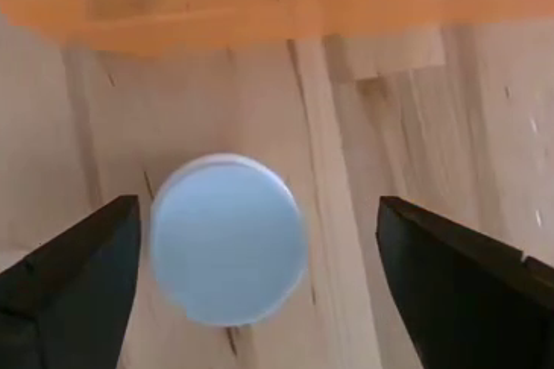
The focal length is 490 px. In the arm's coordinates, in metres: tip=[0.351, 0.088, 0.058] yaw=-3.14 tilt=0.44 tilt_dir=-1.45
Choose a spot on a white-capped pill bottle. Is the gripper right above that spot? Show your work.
White-capped pill bottle: at (229, 240)
Going straight down, the gripper lands at: (268, 213)
Error right in the picture ≈ -0.009 m
Error up in the picture ≈ -0.006 m
Picture right, in the arm's axes = (cos(yaw), sin(yaw)) = (cos(-3.14), sin(-3.14)) = (-1.000, -0.002)
Picture up, in the arm's axes = (-sin(yaw), cos(yaw)) = (0.002, -1.000)
Move = error right · picture right + error up · picture up = -0.009 · (-1.000, -0.002) + (-0.006) · (0.002, -1.000) = (0.009, 0.006) m
Goal = tip + move = (0.351, 0.088) + (0.009, 0.006) = (0.360, 0.094) m
Length of the move = √(0.009² + 0.006²) = 0.011 m
Lined up (within 0.02 m)? 0.011 < 0.02, so yes
